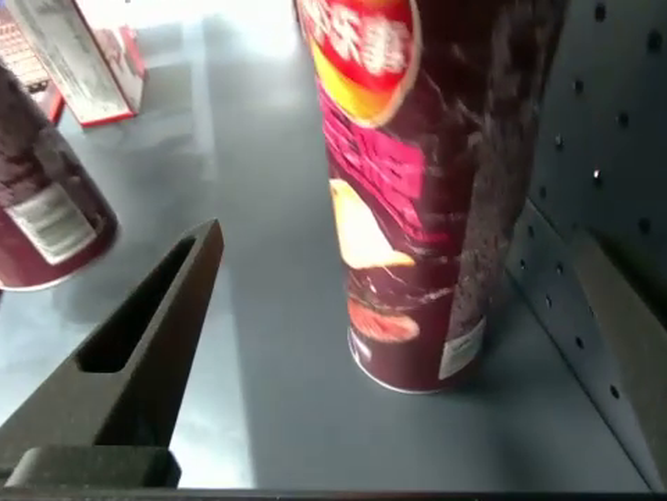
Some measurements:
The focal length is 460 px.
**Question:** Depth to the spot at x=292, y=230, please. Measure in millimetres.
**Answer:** roughly 300 mm

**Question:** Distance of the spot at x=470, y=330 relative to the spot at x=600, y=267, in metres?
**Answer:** roughly 0.09 m

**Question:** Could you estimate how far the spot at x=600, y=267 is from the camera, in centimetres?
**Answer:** roughly 10 cm

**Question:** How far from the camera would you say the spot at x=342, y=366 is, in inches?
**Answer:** roughly 9 in

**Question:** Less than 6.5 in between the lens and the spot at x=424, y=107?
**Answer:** yes

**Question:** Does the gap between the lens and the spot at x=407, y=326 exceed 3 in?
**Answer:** yes

